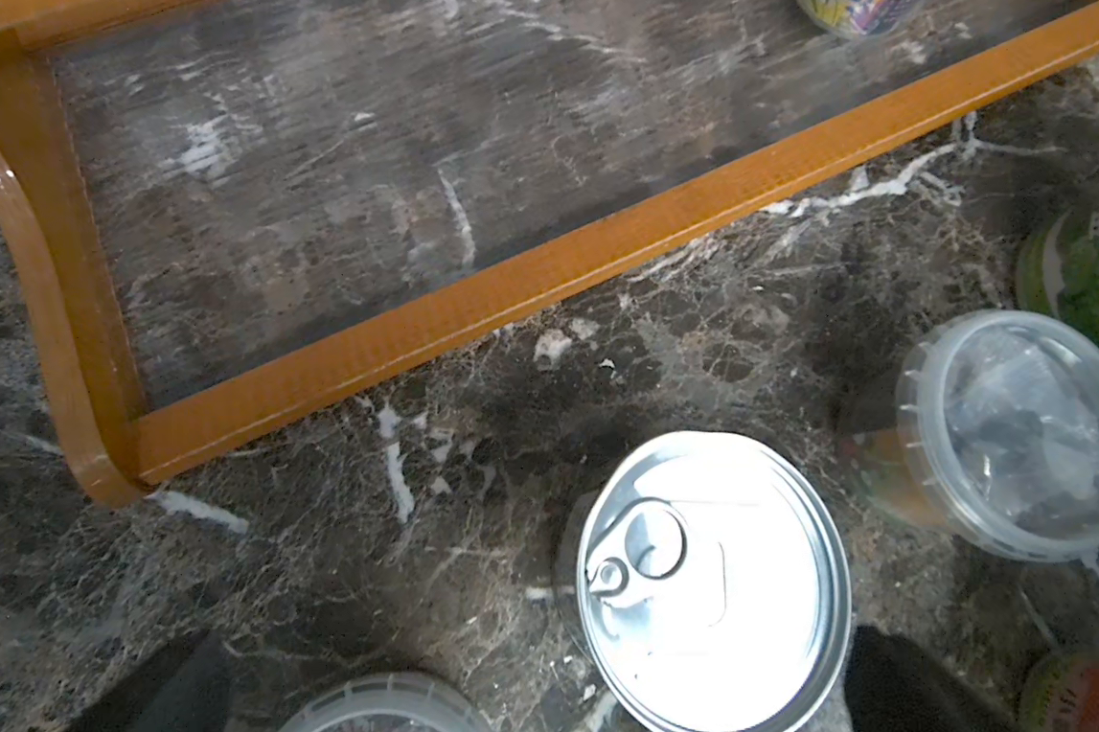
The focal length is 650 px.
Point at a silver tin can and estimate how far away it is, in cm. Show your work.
Location: (705, 561)
Edges: (593, 658), (833, 525)
Apparent size = √((833 − 593)² + (658 − 525)²) = 274 px
Real size ≈ 7.5 cm
Distance from the camera = focal length × real size / apparent size = 650 × 7.5 / 274 = 17.8 cm
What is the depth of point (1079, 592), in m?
0.239
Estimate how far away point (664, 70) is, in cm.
29.3
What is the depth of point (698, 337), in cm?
25.7
